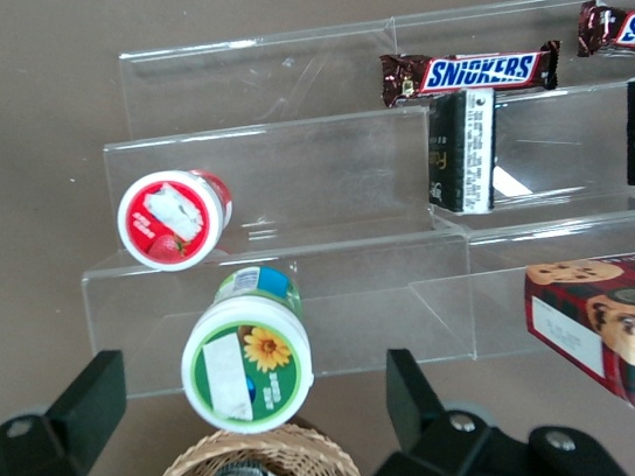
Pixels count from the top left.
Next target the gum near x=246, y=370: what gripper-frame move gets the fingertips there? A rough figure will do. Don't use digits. Six millimetres to the left; twenty millimetres down; twenty-seven millimetres forward
